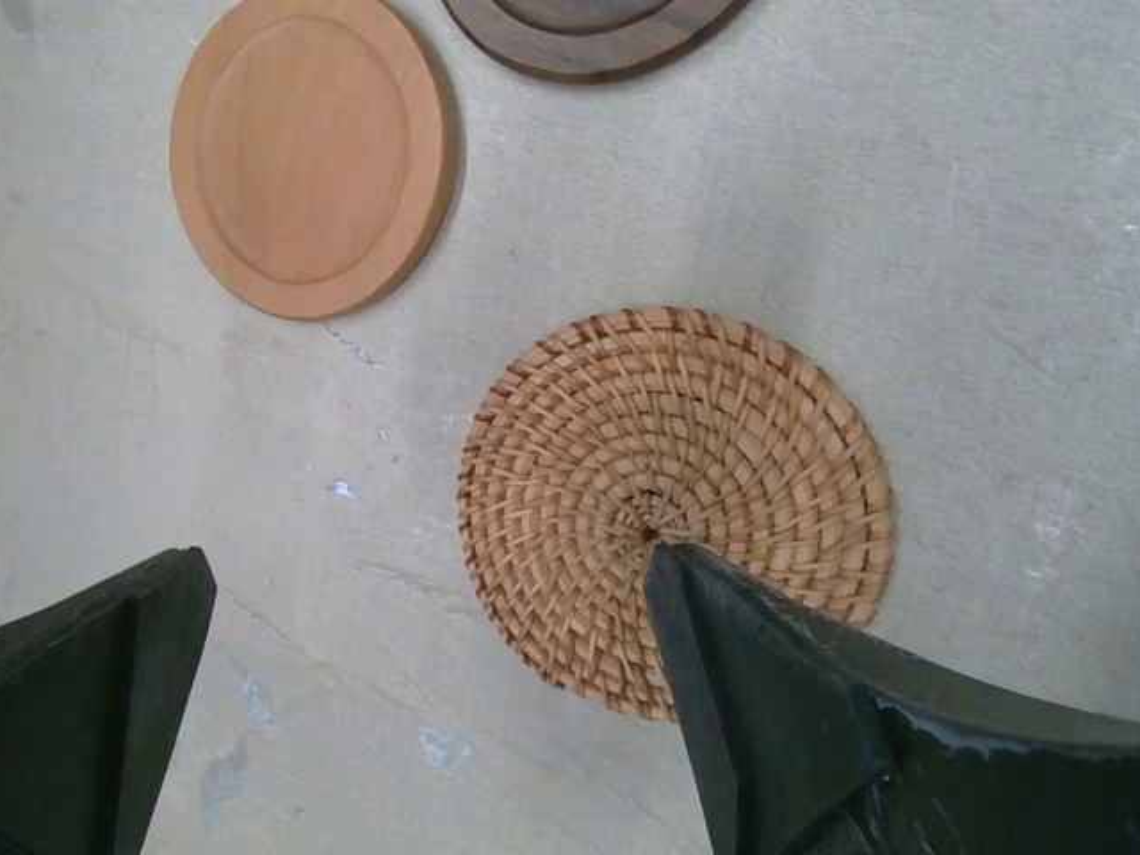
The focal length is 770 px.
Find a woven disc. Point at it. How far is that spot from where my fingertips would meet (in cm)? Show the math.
Where the fingertips would meet: pixel (432, 565), depth ~ 14.8 cm
Woven disc: pixel (668, 431), depth ~ 18.8 cm
Ahead = object depth - fingertip depth = 18.8 - 14.8 = 4.0 cm
Right of the fingertips ~ 5.6 cm
Down from the fingertips ~ -2.6 cm
Total distance = sqrt(ahead**2 + right**2 + down**2) = sqrt(4.0**2 + 5.6**2 + (-2.6)**2) = 7.4 cm
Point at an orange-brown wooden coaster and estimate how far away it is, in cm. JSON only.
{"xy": [312, 114], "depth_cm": 20.9}
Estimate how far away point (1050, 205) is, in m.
0.15
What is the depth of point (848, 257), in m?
0.17
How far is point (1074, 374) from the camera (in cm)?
15.7
